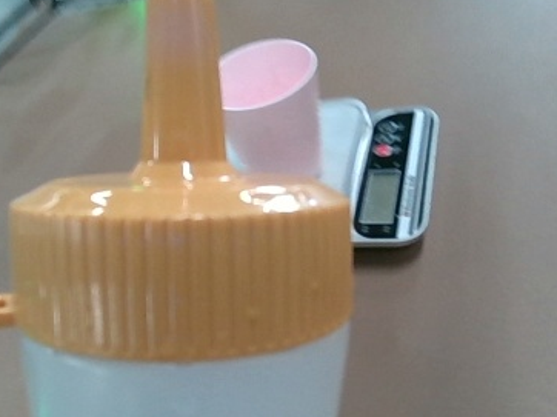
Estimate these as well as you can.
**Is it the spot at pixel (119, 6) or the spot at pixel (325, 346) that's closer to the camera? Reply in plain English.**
For the spot at pixel (119, 6) versus the spot at pixel (325, 346), closer to the camera is the spot at pixel (325, 346).

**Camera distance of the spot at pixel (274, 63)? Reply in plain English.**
The range from the camera to the spot at pixel (274, 63) is 0.410m.

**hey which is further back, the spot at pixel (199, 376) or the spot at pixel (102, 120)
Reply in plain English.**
In this photo, of the spot at pixel (199, 376) and the spot at pixel (102, 120), the more distant one is the spot at pixel (102, 120).

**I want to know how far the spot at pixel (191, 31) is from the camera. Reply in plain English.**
The spot at pixel (191, 31) is at a depth of 0.093m.

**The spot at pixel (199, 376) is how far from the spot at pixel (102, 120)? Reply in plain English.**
Straight-line distance, the spot at pixel (102, 120) to the spot at pixel (199, 376): 0.622m.

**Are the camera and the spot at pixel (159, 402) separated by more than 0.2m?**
no

